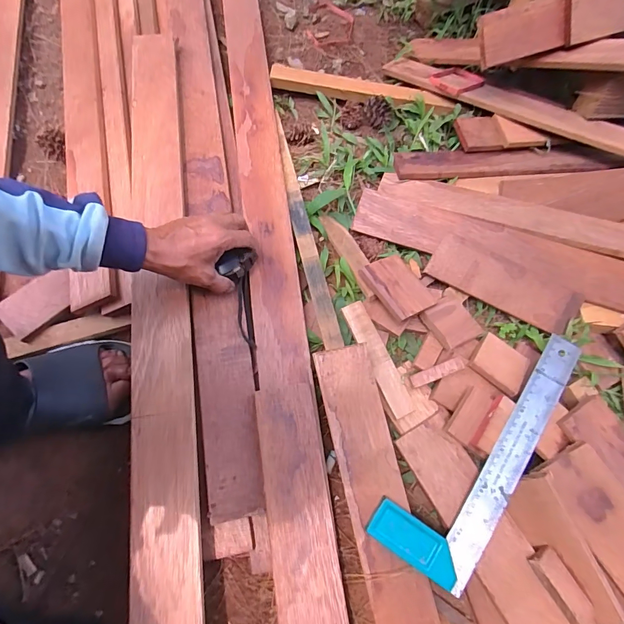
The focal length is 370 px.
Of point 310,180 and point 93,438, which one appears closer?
point 93,438

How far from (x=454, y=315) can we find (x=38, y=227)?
456mm

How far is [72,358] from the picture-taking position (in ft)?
1.498

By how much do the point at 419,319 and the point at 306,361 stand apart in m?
0.161

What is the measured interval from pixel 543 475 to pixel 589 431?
3.16 inches

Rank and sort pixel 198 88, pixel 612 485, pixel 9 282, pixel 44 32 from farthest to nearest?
1. pixel 44 32
2. pixel 198 88
3. pixel 9 282
4. pixel 612 485

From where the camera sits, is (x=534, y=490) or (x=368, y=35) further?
(x=368, y=35)

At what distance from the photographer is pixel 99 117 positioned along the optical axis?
1.818ft

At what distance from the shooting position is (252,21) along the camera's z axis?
2.176 feet

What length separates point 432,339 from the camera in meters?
0.484

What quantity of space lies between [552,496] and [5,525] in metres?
0.603

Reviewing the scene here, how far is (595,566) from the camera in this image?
14.92 inches

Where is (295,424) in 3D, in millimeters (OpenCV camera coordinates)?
(-18, 126, 420)

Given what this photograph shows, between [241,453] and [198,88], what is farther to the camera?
[198,88]

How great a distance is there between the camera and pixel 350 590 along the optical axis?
1.344 ft

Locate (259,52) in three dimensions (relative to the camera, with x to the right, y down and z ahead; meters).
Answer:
(-0.092, -0.453, 0.654)

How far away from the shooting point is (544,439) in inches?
16.83

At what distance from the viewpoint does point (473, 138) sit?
1.967 ft

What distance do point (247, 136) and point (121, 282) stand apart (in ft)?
0.948

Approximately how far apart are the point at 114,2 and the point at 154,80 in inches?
9.25

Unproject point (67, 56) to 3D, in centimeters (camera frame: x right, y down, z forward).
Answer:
(-39.3, -41.2, 60.3)

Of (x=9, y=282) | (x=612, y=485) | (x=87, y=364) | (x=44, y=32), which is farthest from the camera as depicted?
(x=44, y=32)

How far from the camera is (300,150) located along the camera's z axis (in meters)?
0.624
